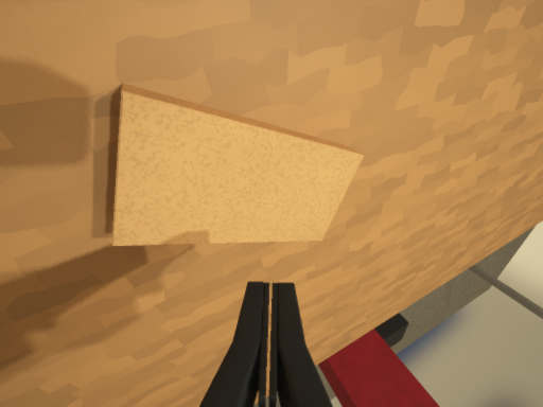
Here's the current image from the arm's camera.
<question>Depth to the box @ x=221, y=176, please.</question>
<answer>14.4 centimetres</answer>
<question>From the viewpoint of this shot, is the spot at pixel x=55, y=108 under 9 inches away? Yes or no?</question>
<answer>yes</answer>
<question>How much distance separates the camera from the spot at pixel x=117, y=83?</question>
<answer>12.2 centimetres</answer>
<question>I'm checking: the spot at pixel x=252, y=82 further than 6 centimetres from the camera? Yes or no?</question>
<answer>yes</answer>
